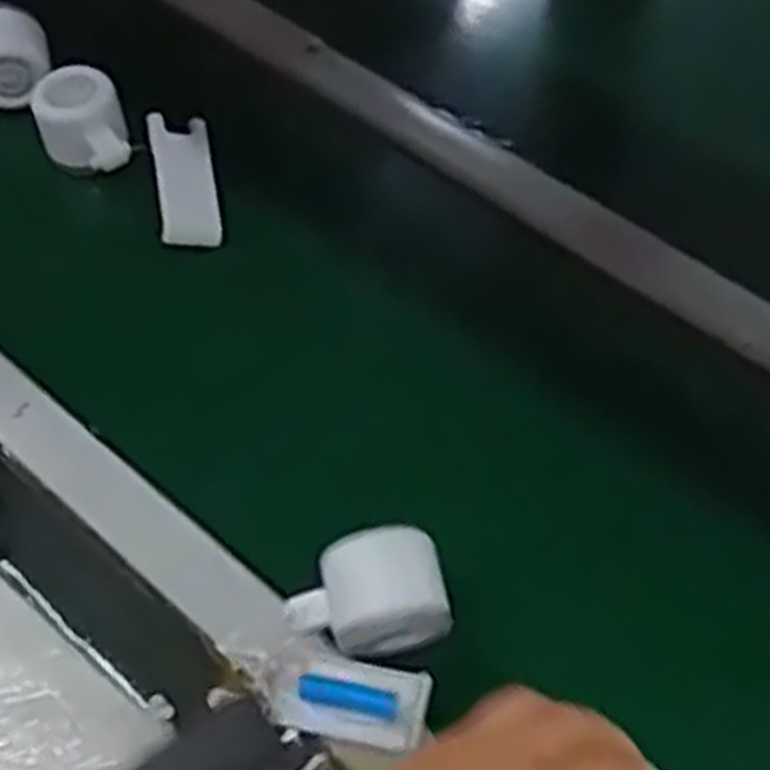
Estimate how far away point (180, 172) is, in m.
0.76
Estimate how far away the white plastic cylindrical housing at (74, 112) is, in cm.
78.7
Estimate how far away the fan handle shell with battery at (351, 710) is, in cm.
57.1
